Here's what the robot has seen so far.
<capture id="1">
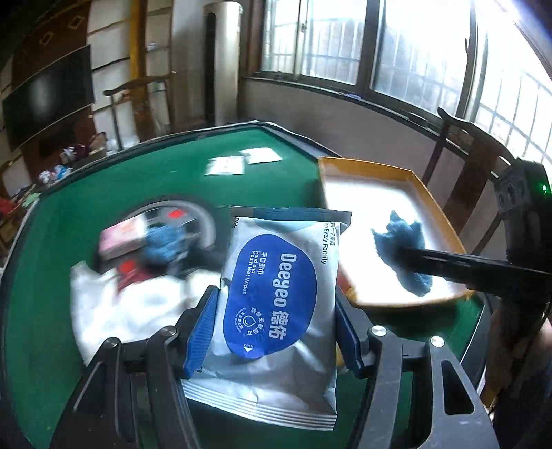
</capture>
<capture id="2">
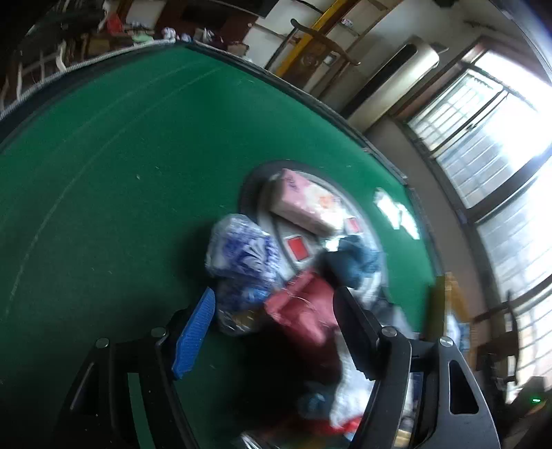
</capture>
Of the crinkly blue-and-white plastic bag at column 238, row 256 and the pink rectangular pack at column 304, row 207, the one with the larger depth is the pink rectangular pack.
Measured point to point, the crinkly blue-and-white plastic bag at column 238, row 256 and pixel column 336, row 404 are 10.8 cm apart.
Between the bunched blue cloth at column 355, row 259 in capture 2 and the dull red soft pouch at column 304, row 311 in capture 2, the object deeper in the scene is the bunched blue cloth.
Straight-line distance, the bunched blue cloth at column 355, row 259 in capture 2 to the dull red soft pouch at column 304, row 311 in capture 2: 8.9 cm.
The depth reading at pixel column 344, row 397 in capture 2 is 8.7 cm.
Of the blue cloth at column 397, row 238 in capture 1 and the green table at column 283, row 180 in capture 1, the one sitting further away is the green table.
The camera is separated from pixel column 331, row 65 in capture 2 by 153.6 cm.
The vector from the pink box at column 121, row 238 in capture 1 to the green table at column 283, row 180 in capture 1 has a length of 31.5 cm.
